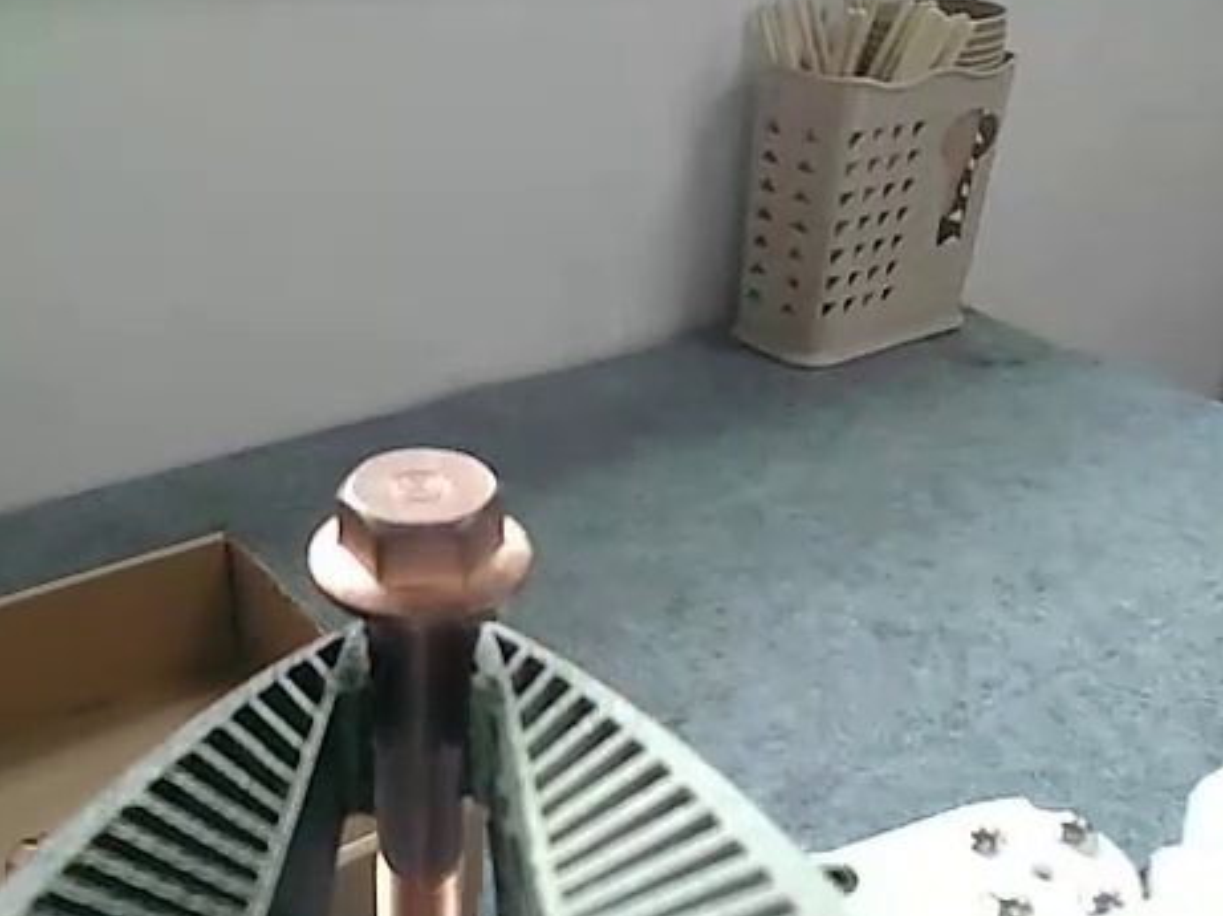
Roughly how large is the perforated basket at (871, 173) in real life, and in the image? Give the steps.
Real size: about 15.0 cm
Edge pixels: (859, 354), (883, 86)
Size in the image = sqrt((883 - 859)^2 + (354 - 86)^2) = 269 px
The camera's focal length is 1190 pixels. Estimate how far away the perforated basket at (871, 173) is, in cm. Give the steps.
Depth = focal length * real size / size in the image = 1190 * 15.0 / 269 = 66.4 cm
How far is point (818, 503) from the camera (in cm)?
54.1
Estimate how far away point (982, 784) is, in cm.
38.2
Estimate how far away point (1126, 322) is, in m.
0.97
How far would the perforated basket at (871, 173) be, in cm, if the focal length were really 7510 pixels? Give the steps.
Depth = focal length * real size / size in the image = 7510 * 15.0 / 269 = 418.8 cm
